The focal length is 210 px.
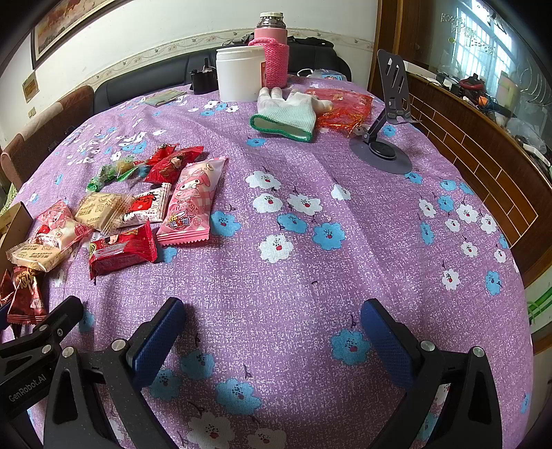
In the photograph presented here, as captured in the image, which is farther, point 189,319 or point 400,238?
point 400,238

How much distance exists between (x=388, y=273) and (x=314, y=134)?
0.184 meters

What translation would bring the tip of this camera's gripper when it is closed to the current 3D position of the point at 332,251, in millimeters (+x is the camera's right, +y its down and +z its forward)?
(37, -28, 3)

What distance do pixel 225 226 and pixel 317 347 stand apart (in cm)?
9.9

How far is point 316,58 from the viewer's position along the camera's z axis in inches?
38.65

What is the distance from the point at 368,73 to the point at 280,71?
129.8 cm

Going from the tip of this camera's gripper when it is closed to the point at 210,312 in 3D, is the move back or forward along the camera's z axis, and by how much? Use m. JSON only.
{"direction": "back", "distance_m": 0.019}

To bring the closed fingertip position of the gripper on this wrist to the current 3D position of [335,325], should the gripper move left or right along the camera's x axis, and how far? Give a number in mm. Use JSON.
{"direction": "right", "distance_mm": 33}

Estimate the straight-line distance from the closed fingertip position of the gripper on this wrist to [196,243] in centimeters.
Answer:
6.3

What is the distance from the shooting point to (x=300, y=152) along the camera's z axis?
0.198 meters

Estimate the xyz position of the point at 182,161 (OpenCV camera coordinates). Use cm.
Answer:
(-8.7, -7.4, 18.2)

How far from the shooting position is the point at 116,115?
367 millimetres

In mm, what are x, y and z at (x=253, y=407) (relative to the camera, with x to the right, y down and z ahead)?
(-10, 84, 80)

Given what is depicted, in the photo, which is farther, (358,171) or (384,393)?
(358,171)

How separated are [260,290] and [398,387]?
0.328 ft

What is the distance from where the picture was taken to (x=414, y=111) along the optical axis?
2.381ft

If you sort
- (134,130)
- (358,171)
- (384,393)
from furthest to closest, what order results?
1. (134,130)
2. (358,171)
3. (384,393)

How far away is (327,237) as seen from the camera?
0.140 m

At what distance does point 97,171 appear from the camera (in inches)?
7.86

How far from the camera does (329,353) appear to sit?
9.6 cm

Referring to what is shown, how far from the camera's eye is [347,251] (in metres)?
0.132

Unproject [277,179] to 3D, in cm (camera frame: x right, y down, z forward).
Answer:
(0.4, -4.9, 17.1)

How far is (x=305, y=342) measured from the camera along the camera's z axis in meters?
0.100

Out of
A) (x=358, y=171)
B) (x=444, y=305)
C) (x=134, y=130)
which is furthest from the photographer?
(x=134, y=130)

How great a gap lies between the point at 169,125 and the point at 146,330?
0.296m

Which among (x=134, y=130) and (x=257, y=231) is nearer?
(x=257, y=231)
